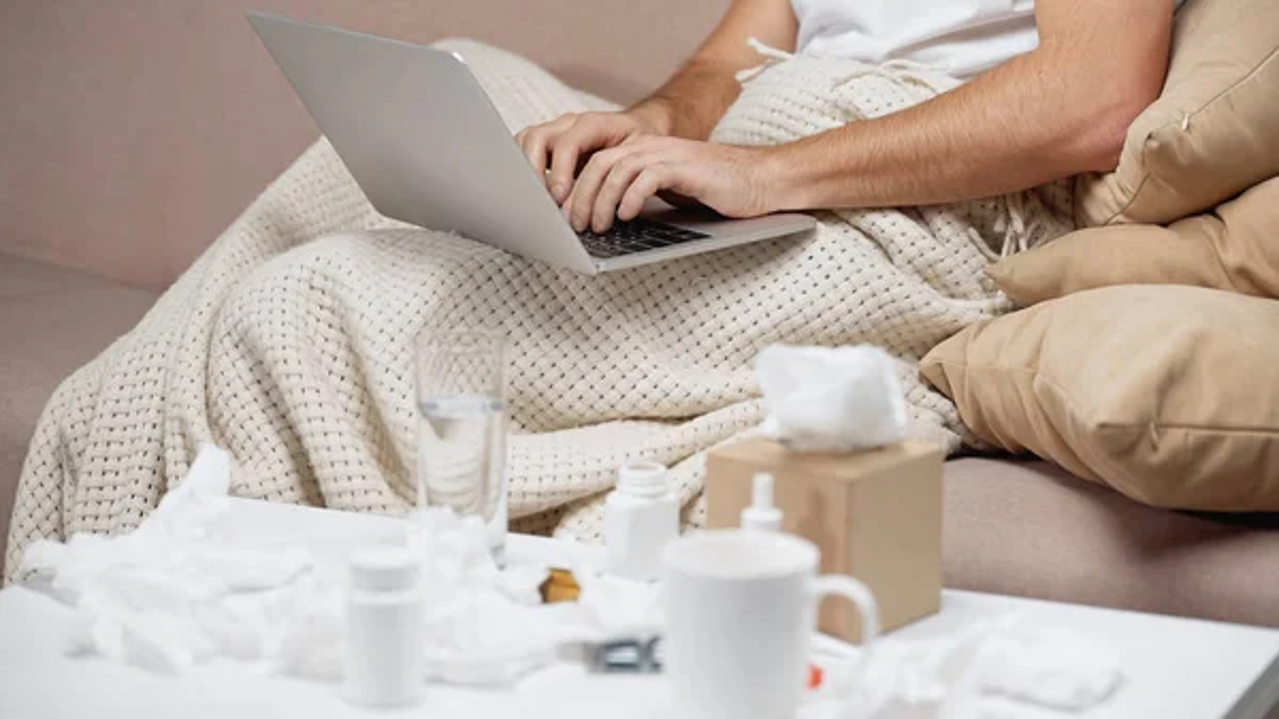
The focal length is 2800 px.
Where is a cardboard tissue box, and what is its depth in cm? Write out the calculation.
Pixel: (849, 519)
Endpoints: (713, 451), (941, 568)
Size in pixels = sqrt((941 - 713)^2 + (568 - 451)^2) = 256 px
Real size ≈ 14.8 cm
Distance = focal length * real size / size in pixels = 2800 * 14.8 / 256 = 161.9 cm
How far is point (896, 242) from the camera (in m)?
2.194
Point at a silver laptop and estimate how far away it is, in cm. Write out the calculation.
Pixel: (467, 154)
Endpoints: (250, 18), (800, 231)
Size in pixels = sqrt((800 - 250)^2 + (231 - 18)^2) = 590 px
Real size ≈ 43.6 cm
Distance = focal length * real size / size in pixels = 2800 * 43.6 / 590 = 206.9 cm
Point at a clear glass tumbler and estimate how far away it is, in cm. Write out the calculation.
Pixel: (463, 427)
Endpoints: (455, 331), (499, 562)
Size in pixels = sqrt((499 - 455)^2 + (562 - 331)^2) = 235 px
Real size ≈ 14.2 cm
Distance = focal length * real size / size in pixels = 2800 * 14.2 / 235 = 169.2 cm
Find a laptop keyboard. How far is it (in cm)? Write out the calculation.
Pixel: (636, 237)
Endpoints: (583, 244), (708, 235)
Size in pixels = sqrt((708 - 583)^2 + (244 - 235)^2) = 125 px
Real size ≈ 9.6 cm
Distance = focal length * real size / size in pixels = 2800 * 9.6 / 125 = 215.0 cm
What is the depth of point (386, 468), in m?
2.102
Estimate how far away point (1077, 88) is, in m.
2.141
